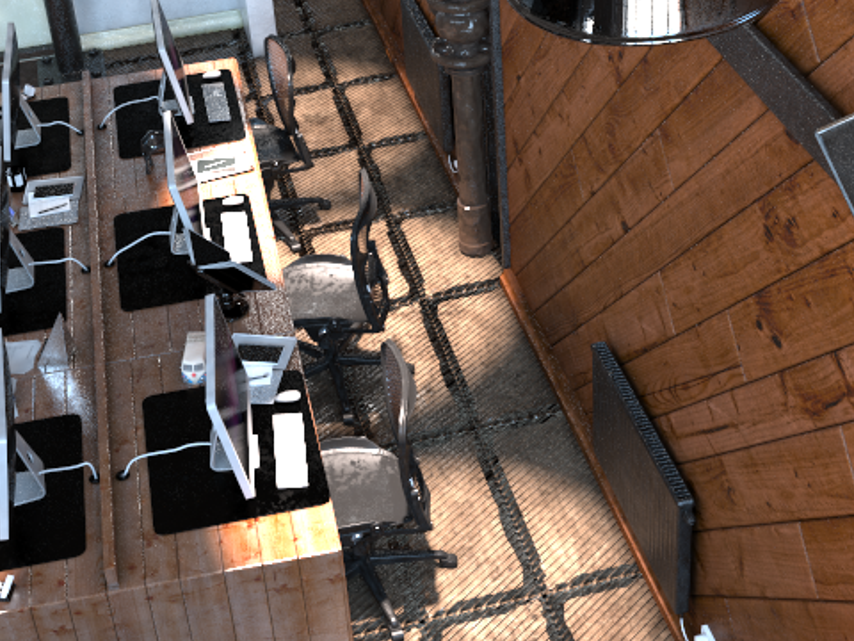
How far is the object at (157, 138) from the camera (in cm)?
822.5
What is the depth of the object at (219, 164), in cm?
824.1
